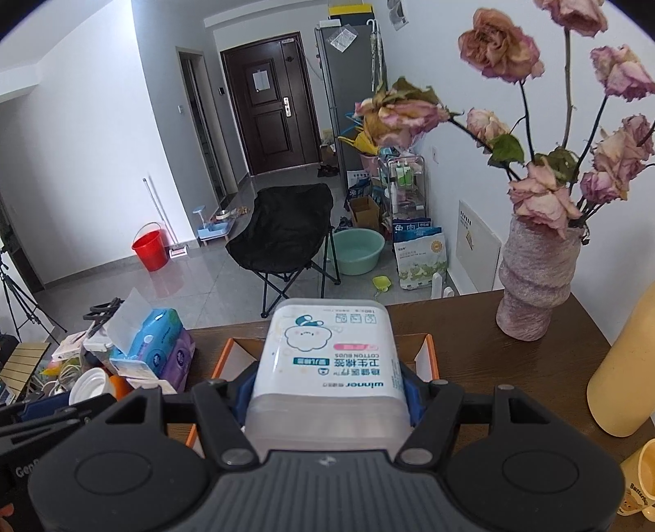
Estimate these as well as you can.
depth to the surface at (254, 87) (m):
3.58
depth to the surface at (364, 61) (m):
2.12
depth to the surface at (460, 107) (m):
1.06
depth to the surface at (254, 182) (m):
4.09
